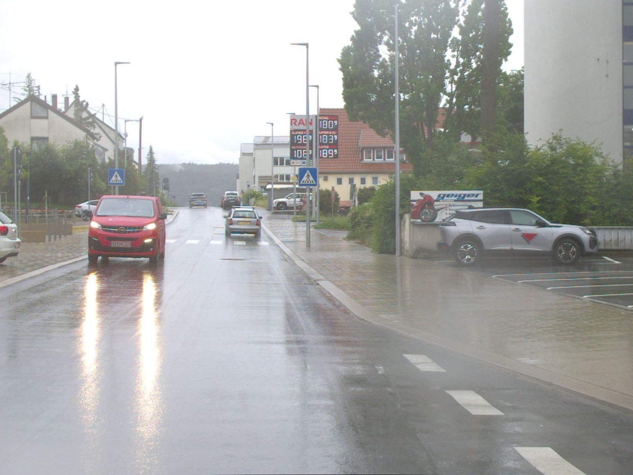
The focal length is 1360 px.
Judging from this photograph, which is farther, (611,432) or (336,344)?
(336,344)

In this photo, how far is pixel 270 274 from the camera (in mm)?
65974

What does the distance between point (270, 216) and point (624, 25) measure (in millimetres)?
22136

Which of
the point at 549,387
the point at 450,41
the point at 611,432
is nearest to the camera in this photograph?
the point at 611,432

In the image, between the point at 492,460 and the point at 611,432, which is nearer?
the point at 492,460

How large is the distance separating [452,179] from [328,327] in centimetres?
903

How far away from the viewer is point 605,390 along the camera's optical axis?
39.1 ft

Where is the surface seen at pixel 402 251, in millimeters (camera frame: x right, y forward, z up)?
(2808, 44398, -439)

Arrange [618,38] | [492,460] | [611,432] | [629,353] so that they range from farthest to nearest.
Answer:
[618,38] → [629,353] → [611,432] → [492,460]

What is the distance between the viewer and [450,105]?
54488mm

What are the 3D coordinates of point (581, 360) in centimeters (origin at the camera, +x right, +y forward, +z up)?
(273, 1393, -125)

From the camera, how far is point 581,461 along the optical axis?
8338 mm

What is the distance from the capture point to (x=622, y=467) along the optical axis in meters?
8.31

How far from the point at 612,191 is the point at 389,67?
15.6 m

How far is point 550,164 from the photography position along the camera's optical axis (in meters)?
41.2

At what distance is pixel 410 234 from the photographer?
4248cm

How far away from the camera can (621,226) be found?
40663 millimetres

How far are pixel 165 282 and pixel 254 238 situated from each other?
2924 cm

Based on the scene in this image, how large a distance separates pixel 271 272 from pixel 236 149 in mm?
14061

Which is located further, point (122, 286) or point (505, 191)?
point (505, 191)

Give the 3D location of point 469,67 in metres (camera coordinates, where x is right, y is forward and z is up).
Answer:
(6.16, 54.70, 6.80)

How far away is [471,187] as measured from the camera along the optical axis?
4098cm

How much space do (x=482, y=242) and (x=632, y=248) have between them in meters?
7.19
